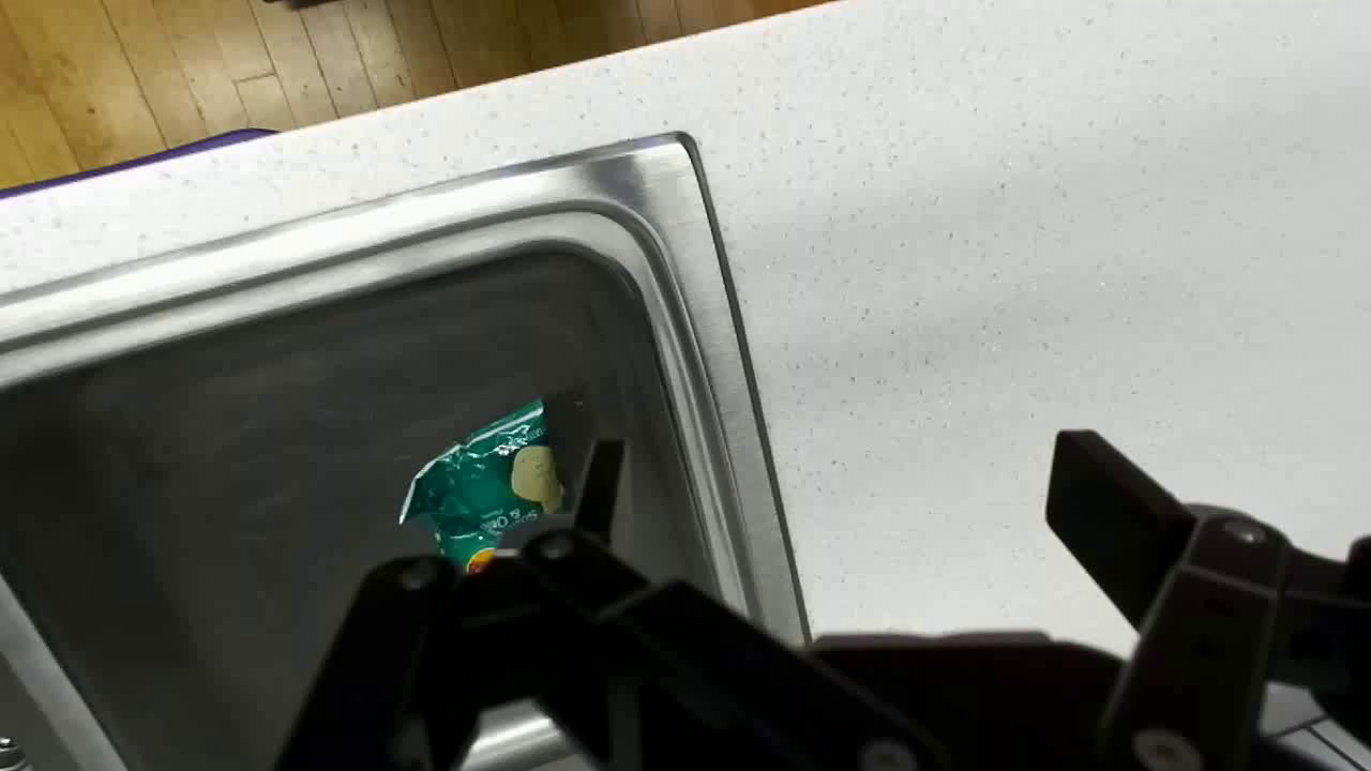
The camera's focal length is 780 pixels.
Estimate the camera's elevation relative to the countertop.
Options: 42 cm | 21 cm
42 cm
